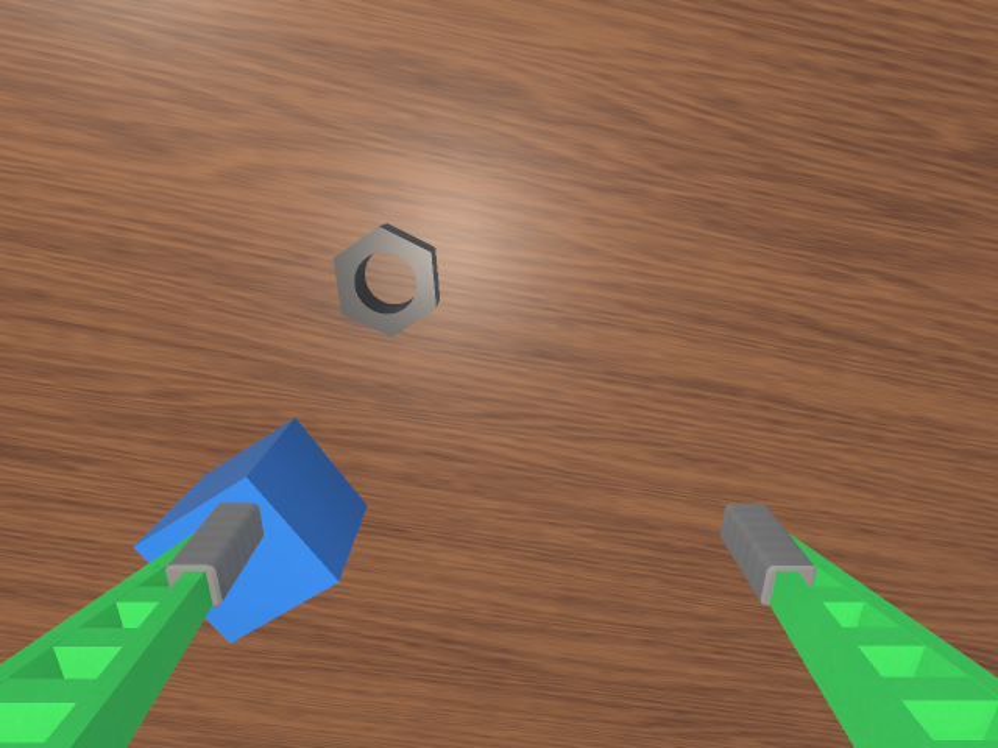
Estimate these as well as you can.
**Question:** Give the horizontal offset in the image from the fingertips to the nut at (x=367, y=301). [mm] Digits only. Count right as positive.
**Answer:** -35

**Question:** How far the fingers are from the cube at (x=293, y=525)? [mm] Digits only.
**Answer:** 62

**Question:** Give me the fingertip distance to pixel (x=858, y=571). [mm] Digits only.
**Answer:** 160

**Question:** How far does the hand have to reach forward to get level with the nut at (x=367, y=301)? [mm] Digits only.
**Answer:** 55

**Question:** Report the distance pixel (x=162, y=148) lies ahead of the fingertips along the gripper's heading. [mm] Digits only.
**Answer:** 66

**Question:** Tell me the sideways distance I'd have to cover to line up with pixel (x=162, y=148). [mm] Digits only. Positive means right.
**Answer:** -88

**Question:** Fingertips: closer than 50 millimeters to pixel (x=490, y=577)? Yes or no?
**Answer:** no

